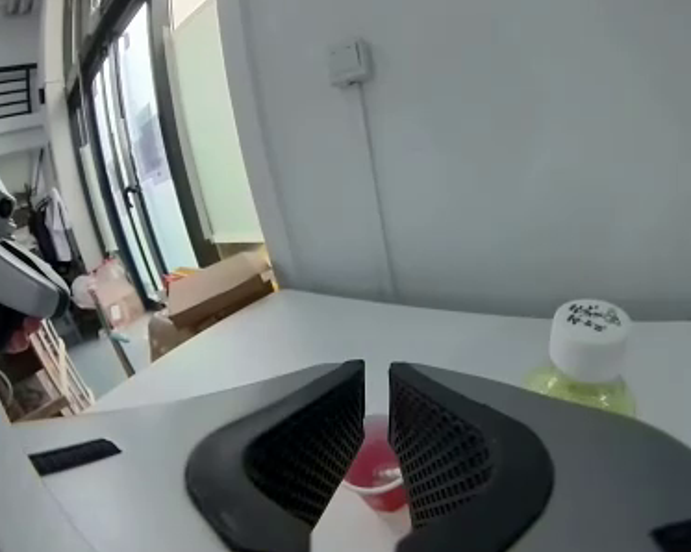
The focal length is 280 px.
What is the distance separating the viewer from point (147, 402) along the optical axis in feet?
1.434

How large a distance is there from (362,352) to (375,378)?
6.6 cm

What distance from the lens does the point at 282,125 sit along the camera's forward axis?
1.989ft

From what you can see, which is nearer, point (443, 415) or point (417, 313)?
point (443, 415)

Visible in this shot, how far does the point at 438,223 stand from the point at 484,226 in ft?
0.299

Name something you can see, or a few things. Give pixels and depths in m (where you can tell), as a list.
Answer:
- wall (558,26): 0.256 m
- cup (376,471)

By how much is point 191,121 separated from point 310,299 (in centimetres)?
130.0

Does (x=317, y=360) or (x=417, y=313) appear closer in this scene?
(x=317, y=360)

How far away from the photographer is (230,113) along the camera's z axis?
3.626 ft

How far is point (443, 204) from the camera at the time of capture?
0.503 m

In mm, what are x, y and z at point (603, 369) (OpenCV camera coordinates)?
(95, 40, 81)

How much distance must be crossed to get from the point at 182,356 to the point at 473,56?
79.5 centimetres

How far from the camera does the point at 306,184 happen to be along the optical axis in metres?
0.646

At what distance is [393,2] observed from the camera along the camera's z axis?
36.0 cm

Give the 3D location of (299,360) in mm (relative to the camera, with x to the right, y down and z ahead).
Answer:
(-79, 144, 478)

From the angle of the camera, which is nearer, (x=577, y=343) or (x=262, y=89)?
(x=577, y=343)

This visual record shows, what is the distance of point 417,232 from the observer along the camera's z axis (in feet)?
1.833

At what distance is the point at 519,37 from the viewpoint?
0.296m
